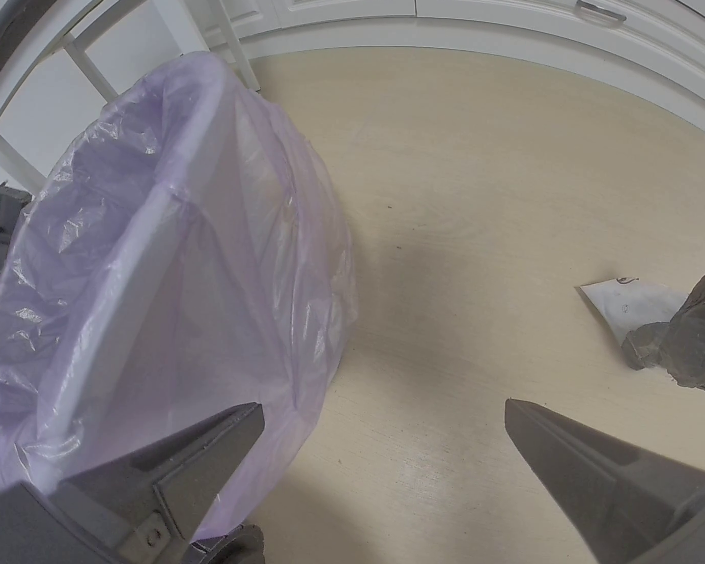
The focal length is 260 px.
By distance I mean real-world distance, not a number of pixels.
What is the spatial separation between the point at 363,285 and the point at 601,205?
34.6 cm

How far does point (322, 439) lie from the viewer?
0.24 m

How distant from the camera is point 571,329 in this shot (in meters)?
0.22

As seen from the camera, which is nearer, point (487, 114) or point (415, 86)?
point (487, 114)

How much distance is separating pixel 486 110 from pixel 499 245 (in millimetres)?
281

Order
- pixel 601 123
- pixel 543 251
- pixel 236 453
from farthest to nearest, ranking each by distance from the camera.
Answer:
pixel 601 123
pixel 543 251
pixel 236 453

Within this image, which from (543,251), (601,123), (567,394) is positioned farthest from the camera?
(601,123)

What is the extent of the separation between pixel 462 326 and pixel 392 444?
0.448ft

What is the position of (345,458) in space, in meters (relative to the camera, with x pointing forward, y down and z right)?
(0.232, 0.173, -0.009)

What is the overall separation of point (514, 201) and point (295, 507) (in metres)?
0.44

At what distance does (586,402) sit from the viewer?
19.0cm

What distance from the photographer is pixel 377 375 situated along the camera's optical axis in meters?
0.26

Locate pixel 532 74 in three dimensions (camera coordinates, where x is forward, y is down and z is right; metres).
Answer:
(0.395, -0.453, 0.381)

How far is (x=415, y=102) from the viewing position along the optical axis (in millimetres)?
416

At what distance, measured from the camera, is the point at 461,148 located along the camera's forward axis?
1.134 ft

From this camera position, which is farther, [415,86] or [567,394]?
[415,86]

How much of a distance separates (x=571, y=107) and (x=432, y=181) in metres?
0.36

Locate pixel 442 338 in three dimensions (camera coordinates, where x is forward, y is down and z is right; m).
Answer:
(0.255, 0.058, 0.090)

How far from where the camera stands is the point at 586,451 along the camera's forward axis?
0.144ft

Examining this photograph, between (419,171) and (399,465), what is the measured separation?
35.8cm

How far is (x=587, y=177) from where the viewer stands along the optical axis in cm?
27.9

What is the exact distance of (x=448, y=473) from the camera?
204 millimetres

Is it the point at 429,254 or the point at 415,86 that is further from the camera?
the point at 415,86
